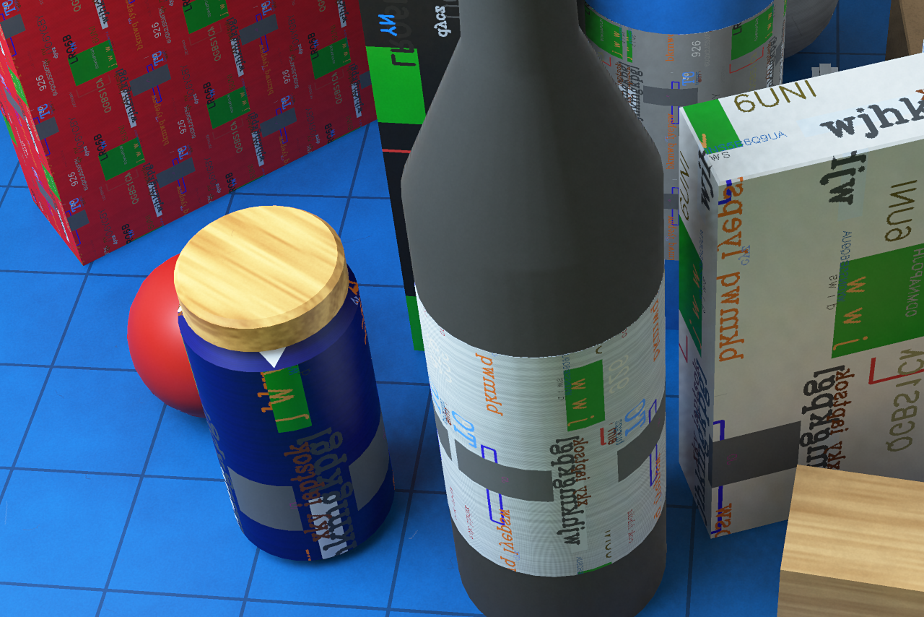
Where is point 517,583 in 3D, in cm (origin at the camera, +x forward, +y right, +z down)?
(60.7, 1.9, 9.3)

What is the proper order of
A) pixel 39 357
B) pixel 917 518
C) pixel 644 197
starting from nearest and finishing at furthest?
1. pixel 644 197
2. pixel 917 518
3. pixel 39 357

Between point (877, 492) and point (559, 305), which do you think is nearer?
point (559, 305)

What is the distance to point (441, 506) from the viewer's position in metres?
0.674

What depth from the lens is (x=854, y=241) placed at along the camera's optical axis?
556 mm

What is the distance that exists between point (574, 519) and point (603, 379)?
0.064 m

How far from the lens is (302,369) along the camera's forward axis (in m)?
0.582

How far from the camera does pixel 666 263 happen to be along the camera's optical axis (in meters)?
0.697

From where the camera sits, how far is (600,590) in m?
0.610

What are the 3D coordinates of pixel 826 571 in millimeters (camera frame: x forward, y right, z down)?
(582, 118, 85)

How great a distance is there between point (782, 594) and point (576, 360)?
12.8 centimetres

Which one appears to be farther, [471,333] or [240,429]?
[240,429]

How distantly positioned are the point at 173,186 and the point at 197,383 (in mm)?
195

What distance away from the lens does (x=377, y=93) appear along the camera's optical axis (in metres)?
0.630

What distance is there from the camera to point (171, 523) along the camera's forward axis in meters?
0.679

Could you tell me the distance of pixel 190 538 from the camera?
2.210 feet

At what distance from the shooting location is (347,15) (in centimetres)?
78.1

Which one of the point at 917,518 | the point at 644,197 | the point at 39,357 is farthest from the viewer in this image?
the point at 39,357

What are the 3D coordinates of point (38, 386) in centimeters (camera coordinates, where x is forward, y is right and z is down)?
(73.3, -17.3, 3.2)

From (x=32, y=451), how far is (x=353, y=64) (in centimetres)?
22.4

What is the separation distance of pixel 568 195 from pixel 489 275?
3.3cm

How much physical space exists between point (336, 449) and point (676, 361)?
0.532 feet
